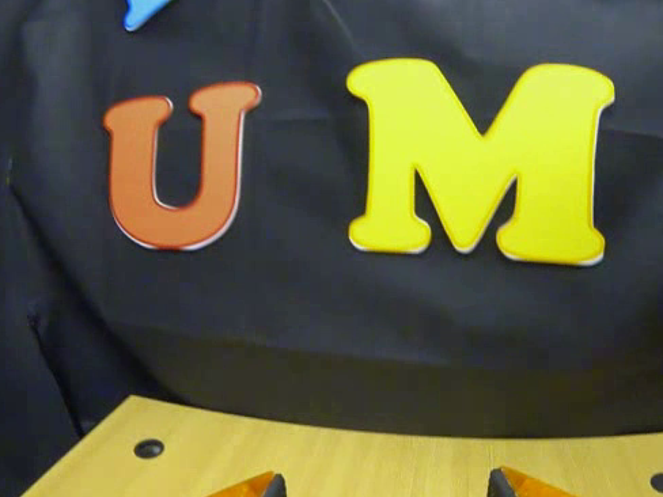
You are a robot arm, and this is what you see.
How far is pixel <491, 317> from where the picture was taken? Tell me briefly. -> Roughly 12.3in from the viewpoint.
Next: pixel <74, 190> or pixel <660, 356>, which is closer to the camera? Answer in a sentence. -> Pixel <660, 356> is the nearer one.
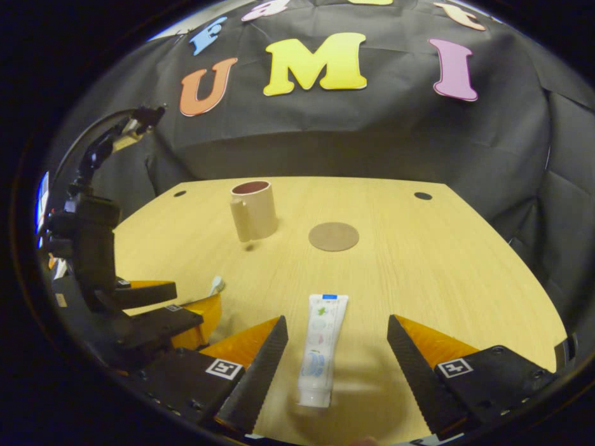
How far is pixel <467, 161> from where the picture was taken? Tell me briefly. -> Roughly 18.5in from the viewpoint.
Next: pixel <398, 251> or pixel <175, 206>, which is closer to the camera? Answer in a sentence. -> Pixel <398, 251> is the nearer one.
